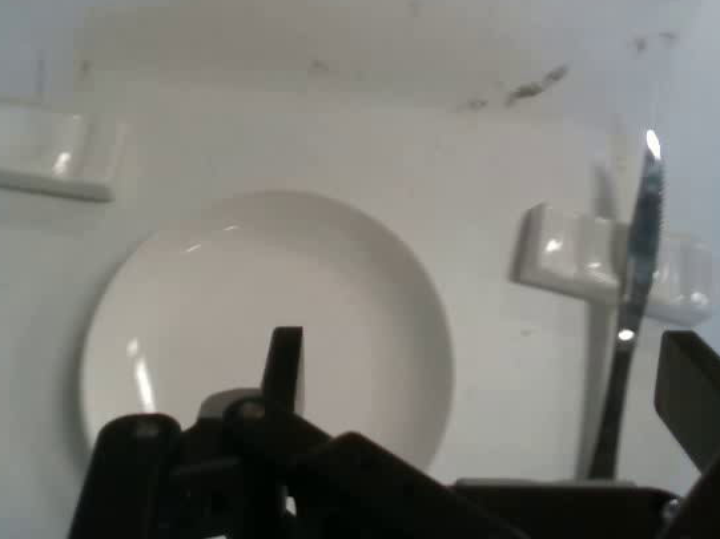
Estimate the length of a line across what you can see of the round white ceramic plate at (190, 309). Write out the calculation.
Real size ≈ 17.5 cm
Edge pixels: (98, 309), (447, 336)
Size in pixels = sqrt((447 - 98)^2 + (336 - 309)^2) = 350 px
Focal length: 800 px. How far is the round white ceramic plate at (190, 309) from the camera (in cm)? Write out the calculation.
Depth = focal length * real size / size in pixels = 800 * 17.5 / 350 = 40.0 cm
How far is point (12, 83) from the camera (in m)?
0.447
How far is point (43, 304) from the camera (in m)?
0.415
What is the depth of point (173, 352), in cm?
41.0
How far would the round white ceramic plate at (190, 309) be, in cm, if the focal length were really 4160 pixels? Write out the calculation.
Depth = focal length * real size / size in pixels = 4160 * 17.5 / 350 = 208.0 cm
